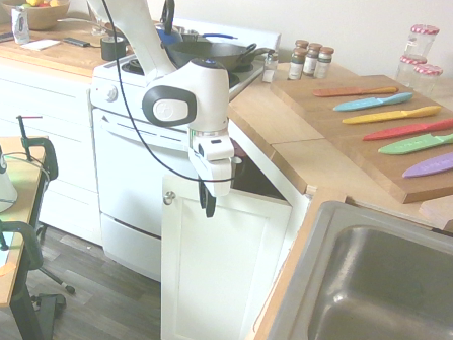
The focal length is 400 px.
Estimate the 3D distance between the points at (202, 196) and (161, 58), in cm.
32.5
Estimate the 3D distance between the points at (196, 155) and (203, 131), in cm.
11.3
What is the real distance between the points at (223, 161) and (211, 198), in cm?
12.4
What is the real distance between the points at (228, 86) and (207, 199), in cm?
25.2
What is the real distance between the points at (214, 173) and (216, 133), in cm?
8.4
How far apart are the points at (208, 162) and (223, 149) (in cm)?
4.0
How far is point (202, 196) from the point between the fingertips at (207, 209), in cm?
3.4
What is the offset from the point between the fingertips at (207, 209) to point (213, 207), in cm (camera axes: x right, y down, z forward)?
1.1, -0.4, -3.7
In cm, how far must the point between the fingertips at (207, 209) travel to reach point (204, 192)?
4.2
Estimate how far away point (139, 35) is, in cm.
81.1
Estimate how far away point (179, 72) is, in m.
0.778
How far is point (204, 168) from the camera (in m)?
0.871
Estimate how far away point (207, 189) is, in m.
0.898
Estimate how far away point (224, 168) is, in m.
0.810
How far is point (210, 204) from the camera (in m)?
0.923
